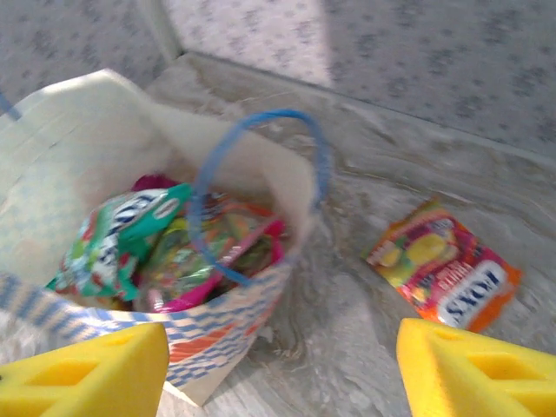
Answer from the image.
Moving straight along its axis, the tool tip reaches the level of the small orange packet located at (443, 268) after 26.7 cm.
The left/right displacement of the small orange packet located at (443, 268) relative to the tool tip is 19.8 cm to the right.
Projected onto the approach axis, the distance from the fingertips to the bag located at (78, 148) comes to 29.9 cm.
In the pointing direction, the distance still to close between the jaws and the teal-white packet located at (122, 236) is 18.4 cm.
With the gripper as reference, the bag located at (78, 148) sits to the left.
